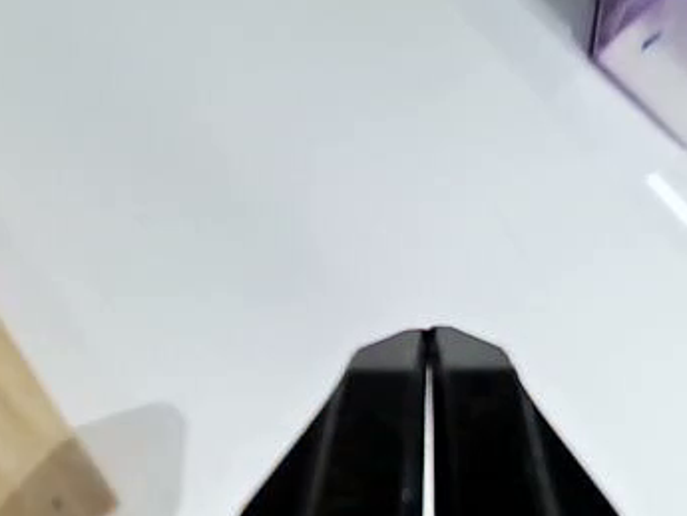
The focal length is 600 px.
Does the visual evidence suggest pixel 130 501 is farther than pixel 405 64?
No

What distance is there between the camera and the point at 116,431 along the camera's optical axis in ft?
0.41

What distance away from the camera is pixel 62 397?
125 mm

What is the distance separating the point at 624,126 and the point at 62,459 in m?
0.34

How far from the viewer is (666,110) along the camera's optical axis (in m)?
0.37

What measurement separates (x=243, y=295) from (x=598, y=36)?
323mm

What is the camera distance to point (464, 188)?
232 mm

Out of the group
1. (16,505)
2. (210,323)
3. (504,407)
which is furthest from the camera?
(210,323)

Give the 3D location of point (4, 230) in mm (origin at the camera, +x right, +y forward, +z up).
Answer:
(-71, 138, 5)

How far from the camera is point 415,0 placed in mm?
285

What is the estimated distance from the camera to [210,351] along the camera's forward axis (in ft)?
0.48

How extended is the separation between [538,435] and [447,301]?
12.8 cm

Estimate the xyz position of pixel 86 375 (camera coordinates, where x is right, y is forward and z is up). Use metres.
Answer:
(-0.052, 0.129, -0.025)

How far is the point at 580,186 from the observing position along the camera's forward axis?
0.927ft

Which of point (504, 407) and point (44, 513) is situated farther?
point (44, 513)

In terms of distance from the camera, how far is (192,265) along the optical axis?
0.16 metres

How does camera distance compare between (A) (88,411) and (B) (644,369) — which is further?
(B) (644,369)

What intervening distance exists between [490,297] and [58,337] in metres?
0.13

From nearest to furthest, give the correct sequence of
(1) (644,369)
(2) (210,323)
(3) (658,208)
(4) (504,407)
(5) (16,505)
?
(4) (504,407) < (5) (16,505) < (2) (210,323) < (1) (644,369) < (3) (658,208)

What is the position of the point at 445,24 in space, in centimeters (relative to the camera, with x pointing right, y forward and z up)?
(4.8, 29.0, 10.7)

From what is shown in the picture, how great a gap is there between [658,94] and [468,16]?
14.3 cm

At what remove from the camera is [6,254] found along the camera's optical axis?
0.445 feet

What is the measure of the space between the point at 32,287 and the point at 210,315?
0.120 feet
